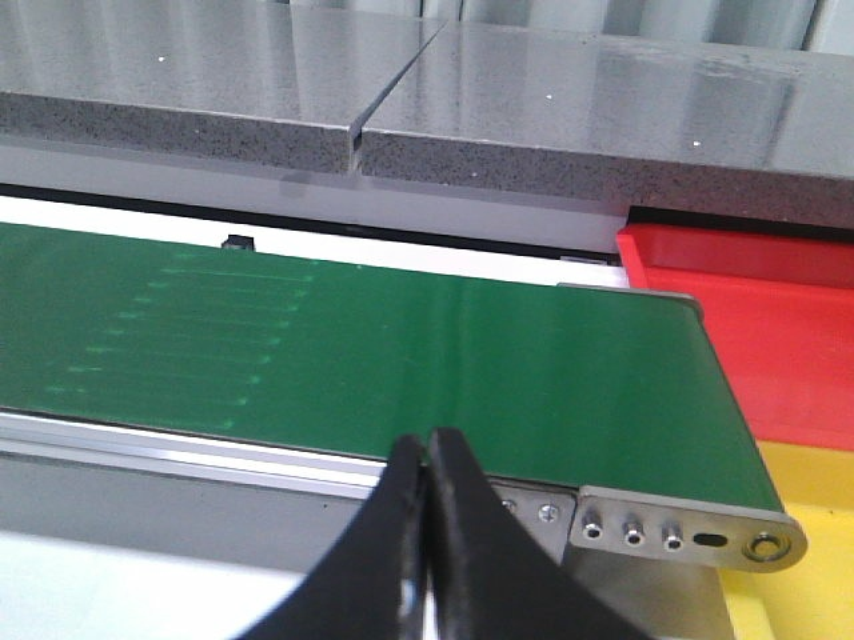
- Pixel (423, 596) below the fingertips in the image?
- Yes.
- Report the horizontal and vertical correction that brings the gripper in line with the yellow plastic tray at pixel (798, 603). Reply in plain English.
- The planar move that aligns the end effector with the yellow plastic tray is 15.6cm to the right and 14.8cm down.
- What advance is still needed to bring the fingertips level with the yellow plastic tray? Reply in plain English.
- The approach-axis offset between the TCP and the yellow plastic tray is 12.3cm.
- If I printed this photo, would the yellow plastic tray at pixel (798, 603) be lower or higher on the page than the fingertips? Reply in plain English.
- The yellow plastic tray at pixel (798, 603) is lower in the photo.
